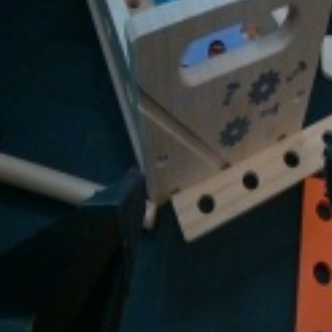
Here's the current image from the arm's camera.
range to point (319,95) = 12.7 inches
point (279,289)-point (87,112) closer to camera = point (279,289)
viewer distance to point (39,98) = 13.2 inches
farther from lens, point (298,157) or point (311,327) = point (298,157)
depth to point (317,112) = 12.4 inches
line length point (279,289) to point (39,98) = 8.1 inches
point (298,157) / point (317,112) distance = 1.6 inches
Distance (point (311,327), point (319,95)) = 5.5 inches
